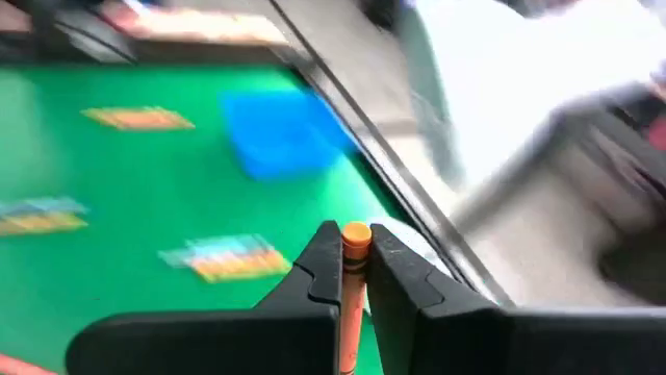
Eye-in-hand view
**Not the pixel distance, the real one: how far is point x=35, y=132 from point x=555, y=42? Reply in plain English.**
distance from point x=35, y=132 to point x=555, y=42 is roughly 49 centimetres

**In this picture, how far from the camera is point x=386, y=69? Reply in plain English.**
The camera is separated from point x=386, y=69 by 284 centimetres.

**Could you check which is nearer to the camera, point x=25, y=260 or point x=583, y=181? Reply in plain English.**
Out of point x=25, y=260 and point x=583, y=181, closest to the camera is point x=25, y=260.

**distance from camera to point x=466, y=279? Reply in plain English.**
Looking through the camera, point x=466, y=279 is about 43 centimetres away.

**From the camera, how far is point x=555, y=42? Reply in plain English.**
Point x=555, y=42 is at a depth of 20 centimetres.

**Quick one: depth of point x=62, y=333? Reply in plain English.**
The distance between the camera and point x=62, y=333 comes out to 26 centimetres.

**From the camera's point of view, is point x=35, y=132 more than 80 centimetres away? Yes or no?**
no

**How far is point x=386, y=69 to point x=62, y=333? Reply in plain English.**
The 3D distance between point x=386, y=69 and point x=62, y=333 comes to 288 centimetres.

